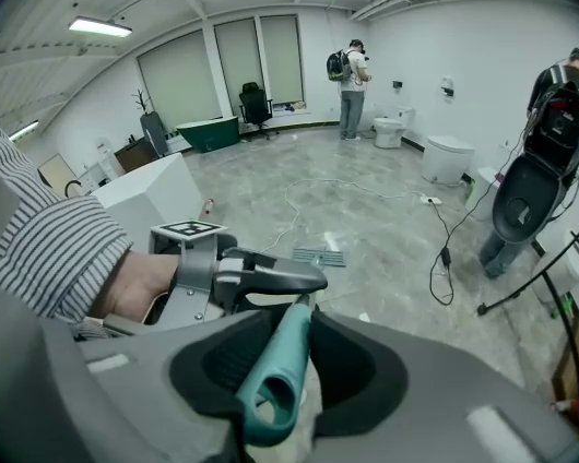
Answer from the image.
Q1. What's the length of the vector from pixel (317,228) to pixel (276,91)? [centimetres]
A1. 369cm.

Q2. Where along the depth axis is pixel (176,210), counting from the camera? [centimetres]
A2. 115cm.

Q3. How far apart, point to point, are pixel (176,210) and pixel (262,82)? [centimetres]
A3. 358cm.

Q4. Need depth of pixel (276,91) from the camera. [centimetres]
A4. 307cm.

